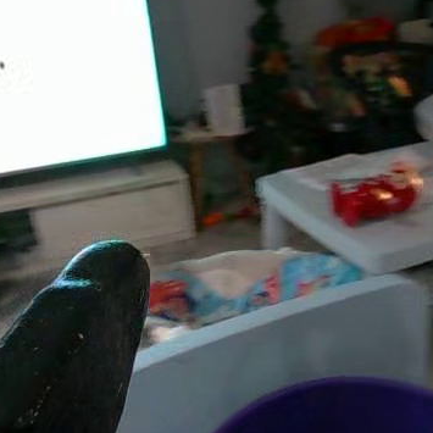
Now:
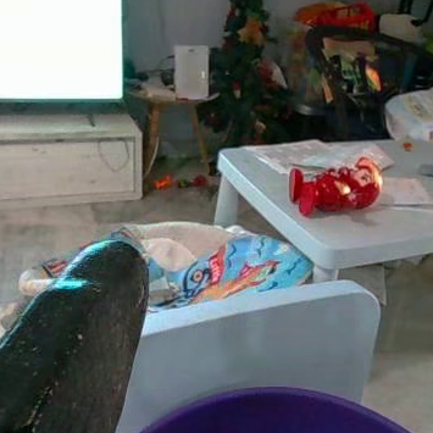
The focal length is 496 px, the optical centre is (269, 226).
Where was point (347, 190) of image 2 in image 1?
[385, 196]
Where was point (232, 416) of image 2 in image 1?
[297, 410]
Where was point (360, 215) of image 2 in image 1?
[403, 217]
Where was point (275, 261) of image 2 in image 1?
[326, 275]
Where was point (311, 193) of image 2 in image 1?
[352, 204]
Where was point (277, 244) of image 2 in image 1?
[326, 259]
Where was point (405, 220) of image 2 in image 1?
out of view
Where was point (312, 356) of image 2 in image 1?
[366, 350]
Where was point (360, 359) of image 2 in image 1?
[413, 348]
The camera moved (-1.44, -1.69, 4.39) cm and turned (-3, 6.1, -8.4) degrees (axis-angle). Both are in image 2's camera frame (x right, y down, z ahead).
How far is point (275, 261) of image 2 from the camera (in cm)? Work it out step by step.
Match in image 1: (326, 275)
Lens distortion: small
Without the rotation = (326, 275) rotated by (3, -6.1, 8.4) degrees = (267, 253)
Disparity in x = 267 - 275 = -8 px, too small to triangulate
Depth by eye ~ 105.4 cm
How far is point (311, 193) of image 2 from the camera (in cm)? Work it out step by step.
Match in image 1: (352, 204)
Lens distortion: small
Without the rotation = (352, 204) rotated by (3, -6.1, 8.4) degrees = (303, 187)
Disparity in x = 303 - 311 = -8 px, too small to triangulate
Depth by eye ~ 97.6 cm
